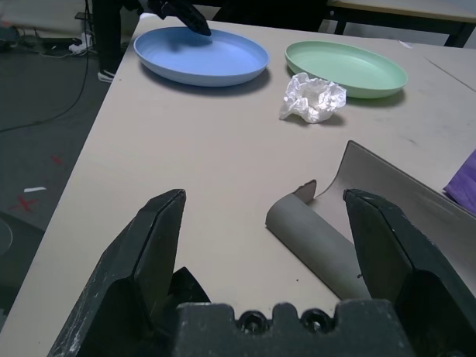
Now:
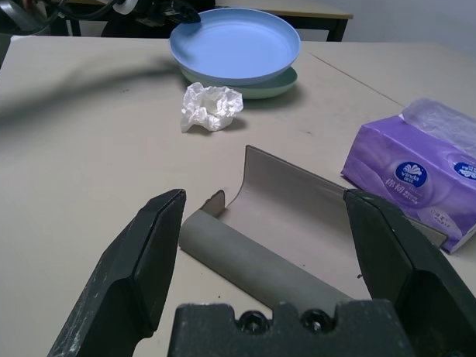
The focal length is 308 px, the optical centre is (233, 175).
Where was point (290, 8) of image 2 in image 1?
[407, 7]
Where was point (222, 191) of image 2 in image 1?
[314, 181]
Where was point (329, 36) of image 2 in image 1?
[449, 40]
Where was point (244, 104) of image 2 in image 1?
[347, 101]
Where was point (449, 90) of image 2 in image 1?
out of view
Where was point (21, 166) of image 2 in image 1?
[137, 126]
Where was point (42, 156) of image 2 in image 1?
[154, 120]
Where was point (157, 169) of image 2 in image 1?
[252, 150]
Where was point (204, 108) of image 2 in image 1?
[305, 99]
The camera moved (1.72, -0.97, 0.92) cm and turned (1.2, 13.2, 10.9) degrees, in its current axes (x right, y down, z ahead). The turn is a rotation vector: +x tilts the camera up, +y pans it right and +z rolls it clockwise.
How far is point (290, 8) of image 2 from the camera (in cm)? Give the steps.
Match in image 1: (407, 7)
Lens distortion: small
Corrected for the turn = (407, 7) rotated by (-1.2, -13.2, -10.9) degrees = (292, 8)
Parallax in x = 292 - 290 = 2 px, too small to triangulate
Depth ≈ 128.4 cm
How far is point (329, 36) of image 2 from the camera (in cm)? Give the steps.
Match in image 1: (449, 40)
Lens distortion: small
Corrected for the turn = (449, 40) rotated by (-1.2, -13.2, -10.9) degrees = (331, 34)
Parallax in x = 331 - 329 = 2 px, too small to triangulate
Depth ≈ 143.7 cm
